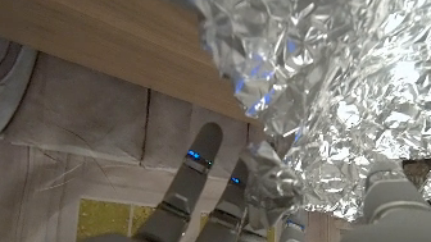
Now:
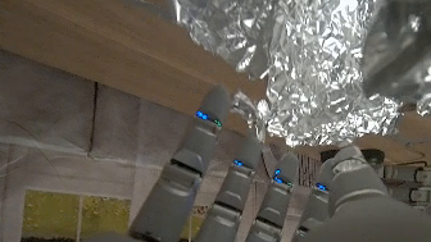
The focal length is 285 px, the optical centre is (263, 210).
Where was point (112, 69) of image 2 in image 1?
[164, 76]
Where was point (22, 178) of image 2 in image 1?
[78, 187]
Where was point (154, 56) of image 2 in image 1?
[207, 63]
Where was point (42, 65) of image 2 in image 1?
[99, 74]
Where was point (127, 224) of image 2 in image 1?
hidden
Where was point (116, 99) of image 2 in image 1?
[168, 105]
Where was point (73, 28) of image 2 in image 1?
[125, 37]
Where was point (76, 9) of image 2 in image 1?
[126, 17]
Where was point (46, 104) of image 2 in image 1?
[102, 113]
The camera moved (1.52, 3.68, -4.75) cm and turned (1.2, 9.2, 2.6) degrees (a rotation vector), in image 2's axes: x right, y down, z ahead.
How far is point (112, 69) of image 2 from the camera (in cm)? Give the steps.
Match in image 1: (164, 76)
Lens distortion: small, but non-square pixels can throw off triangulation
Estimated depth ≈ 43.9 cm
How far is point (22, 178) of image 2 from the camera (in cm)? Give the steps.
Match in image 1: (78, 187)
Lens distortion: small
With the camera's turn undone = (78, 187) rotated by (-1.2, -9.2, -2.6) degrees = (4, 201)
Parallax in y = 201 - 178 = 23 px
Pixels from centre = 201 - 210 = -9 px
Depth = (focal length × move down - pixels from centre × move ahead) / parallax = (285 × 3.68 - (-9) × (-4.75)) / 23 = (1048.8 - 42.75) / 23 = 1006.05 / 23 = 43.7 cm
